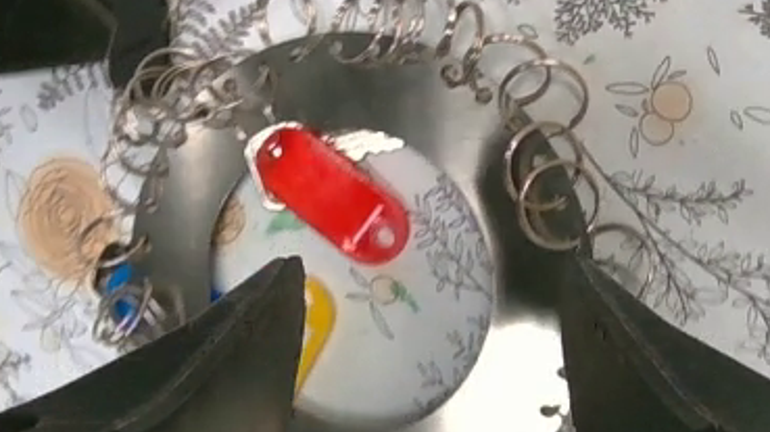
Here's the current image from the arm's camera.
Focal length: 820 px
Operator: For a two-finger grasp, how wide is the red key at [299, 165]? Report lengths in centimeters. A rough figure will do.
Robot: 2 cm
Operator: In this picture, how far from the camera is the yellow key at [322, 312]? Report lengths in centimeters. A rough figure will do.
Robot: 24 cm
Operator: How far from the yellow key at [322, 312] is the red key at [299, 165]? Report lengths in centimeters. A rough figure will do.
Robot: 4 cm
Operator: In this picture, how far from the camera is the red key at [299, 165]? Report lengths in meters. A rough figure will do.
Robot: 0.23 m
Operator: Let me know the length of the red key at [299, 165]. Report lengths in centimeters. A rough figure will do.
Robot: 5 cm
